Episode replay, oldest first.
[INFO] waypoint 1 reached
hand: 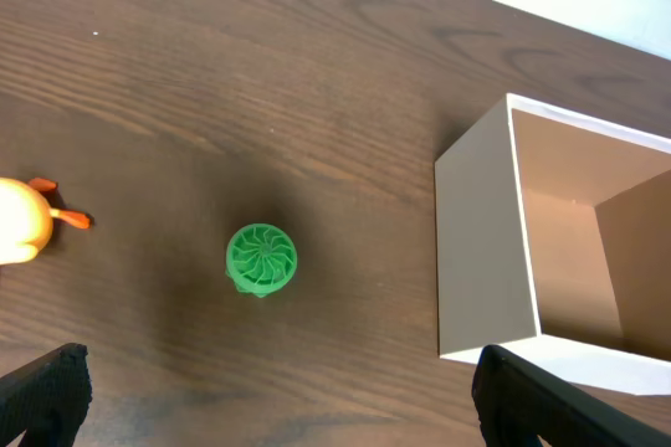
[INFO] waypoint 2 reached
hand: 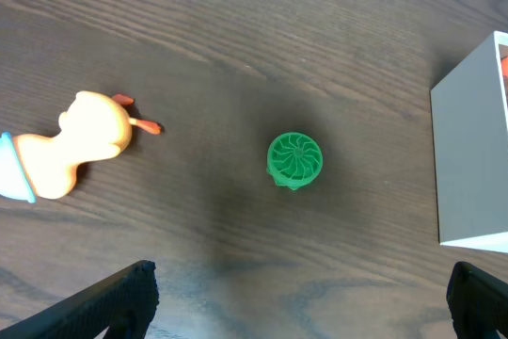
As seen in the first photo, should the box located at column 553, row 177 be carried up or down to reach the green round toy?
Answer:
Down.
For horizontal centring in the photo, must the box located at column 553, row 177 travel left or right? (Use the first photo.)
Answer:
Left.
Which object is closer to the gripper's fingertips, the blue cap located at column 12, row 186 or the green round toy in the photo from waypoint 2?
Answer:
The green round toy.
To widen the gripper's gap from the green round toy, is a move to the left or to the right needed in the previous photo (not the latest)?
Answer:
Right.
